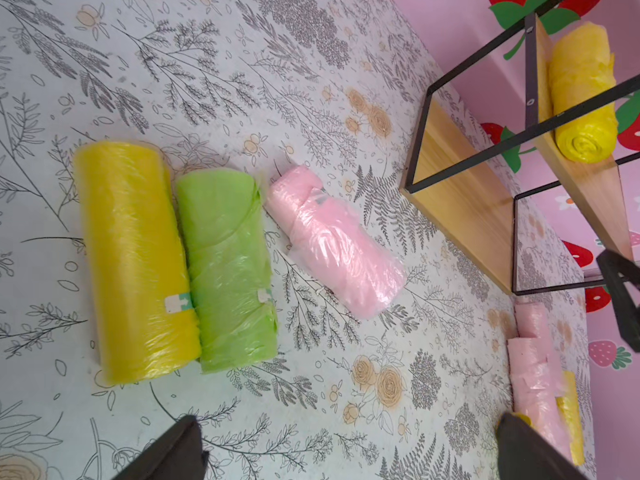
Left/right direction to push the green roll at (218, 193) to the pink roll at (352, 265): right.
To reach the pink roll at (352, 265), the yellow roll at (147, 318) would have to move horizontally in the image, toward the right.
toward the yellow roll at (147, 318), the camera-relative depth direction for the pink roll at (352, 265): closer
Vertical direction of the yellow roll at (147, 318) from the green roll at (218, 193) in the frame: down
